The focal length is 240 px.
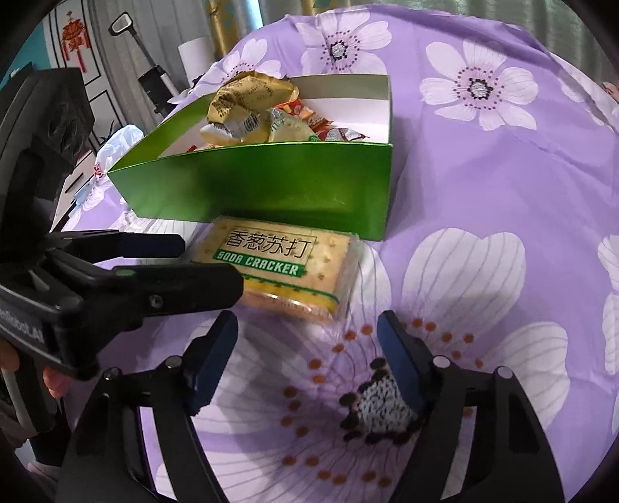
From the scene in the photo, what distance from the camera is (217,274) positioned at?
0.275 feet

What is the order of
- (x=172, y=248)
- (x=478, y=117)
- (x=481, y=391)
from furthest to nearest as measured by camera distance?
(x=478, y=117)
(x=172, y=248)
(x=481, y=391)

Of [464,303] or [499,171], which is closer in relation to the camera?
[464,303]

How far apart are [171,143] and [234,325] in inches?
10.75

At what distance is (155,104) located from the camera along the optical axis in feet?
3.077

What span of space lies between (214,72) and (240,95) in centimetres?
57.0

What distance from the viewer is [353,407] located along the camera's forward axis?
9.3 cm

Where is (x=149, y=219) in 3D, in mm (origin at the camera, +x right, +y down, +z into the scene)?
(-179, -37, 217)

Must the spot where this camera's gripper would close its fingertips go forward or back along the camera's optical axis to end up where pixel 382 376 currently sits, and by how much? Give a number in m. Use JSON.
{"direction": "back", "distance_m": 0.028}

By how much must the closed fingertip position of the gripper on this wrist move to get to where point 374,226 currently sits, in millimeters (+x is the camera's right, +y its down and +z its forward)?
(39, -53, 16)

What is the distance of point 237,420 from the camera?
0.309ft

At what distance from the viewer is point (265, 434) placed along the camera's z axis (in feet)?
0.290

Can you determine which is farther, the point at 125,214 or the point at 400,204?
the point at 125,214

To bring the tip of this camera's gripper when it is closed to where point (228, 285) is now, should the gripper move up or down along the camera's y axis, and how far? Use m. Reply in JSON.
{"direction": "up", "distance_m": 0.024}

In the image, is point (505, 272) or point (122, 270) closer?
point (122, 270)

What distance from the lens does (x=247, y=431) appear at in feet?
0.295

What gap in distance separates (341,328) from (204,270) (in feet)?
0.248

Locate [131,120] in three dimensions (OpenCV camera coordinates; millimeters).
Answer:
(-1702, -1250, 1500)

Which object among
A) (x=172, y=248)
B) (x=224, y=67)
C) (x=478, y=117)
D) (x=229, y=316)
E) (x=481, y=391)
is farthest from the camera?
(x=224, y=67)

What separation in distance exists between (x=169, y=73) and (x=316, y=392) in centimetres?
176.9

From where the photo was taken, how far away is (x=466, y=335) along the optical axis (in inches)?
4.11

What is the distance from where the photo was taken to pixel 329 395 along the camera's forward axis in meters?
0.099

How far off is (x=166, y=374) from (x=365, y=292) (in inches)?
4.23

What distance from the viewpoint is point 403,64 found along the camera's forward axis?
0.324 metres

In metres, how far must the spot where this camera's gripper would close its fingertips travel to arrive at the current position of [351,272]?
0.034

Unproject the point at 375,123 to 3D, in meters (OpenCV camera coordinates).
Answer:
(0.082, -0.164, 0.262)

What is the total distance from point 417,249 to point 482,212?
0.075 m
